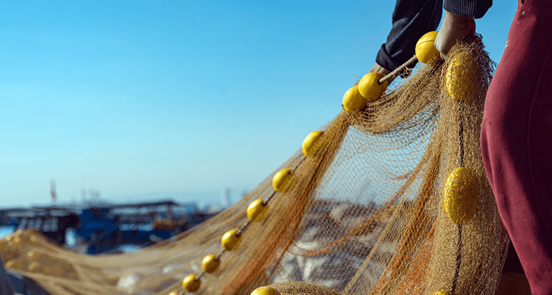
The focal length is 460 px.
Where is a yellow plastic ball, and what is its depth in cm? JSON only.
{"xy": [461, 195], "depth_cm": 87.6}
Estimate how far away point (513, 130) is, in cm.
73.3
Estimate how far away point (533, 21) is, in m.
0.74
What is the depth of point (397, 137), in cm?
121.3
